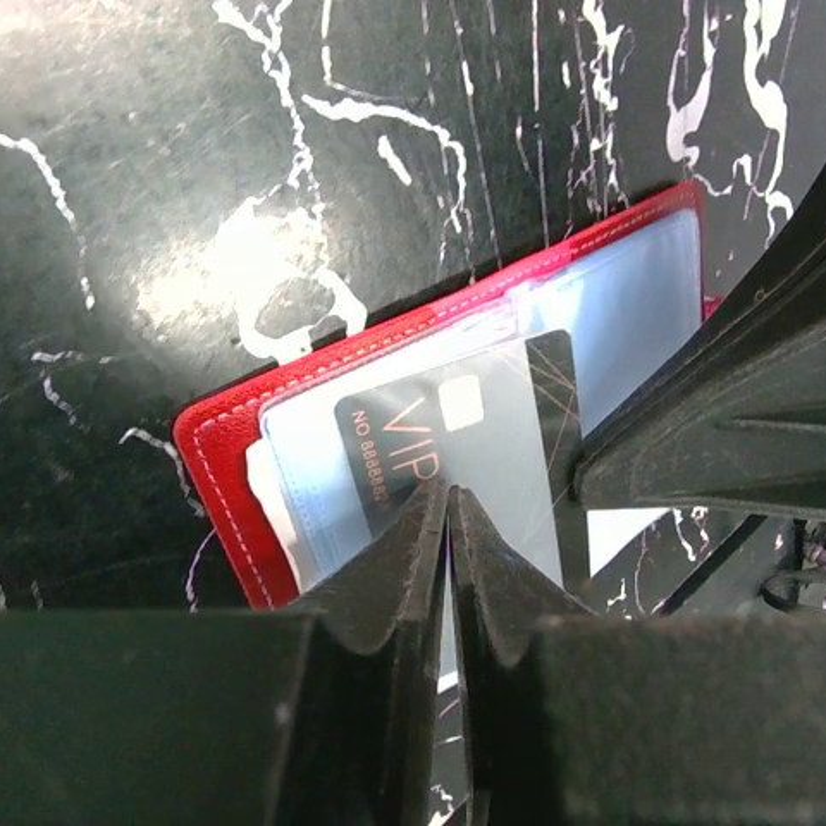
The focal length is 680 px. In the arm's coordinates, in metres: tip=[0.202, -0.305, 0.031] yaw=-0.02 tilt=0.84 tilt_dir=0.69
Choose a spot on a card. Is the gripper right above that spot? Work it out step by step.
Card: pixel (432, 424)
Going straight down, the gripper lands at: (445, 500)
Gap right in the image: about 0.003 m
Gap up in the image: about 0.015 m
Image right, in the arm's axes = (cos(yaw), sin(yaw)) = (cos(-0.02), sin(-0.02)) = (1.000, -0.020)
Image up, in the arm's axes = (-sin(yaw), cos(yaw)) = (0.020, 1.000)
Move = gap right * image right + gap up * image up = 0.003 * (1.000, -0.020) + 0.015 * (0.020, 1.000) = (0.003, 0.015) m
New position = tip + move = (0.202, -0.305) + (0.003, 0.015) = (0.205, -0.290) m
Distance to move = sqrt(0.003^2 + 0.015^2) = 0.015 m
Lined up (within 0.02 m)? 0.015 < 0.02, so yes
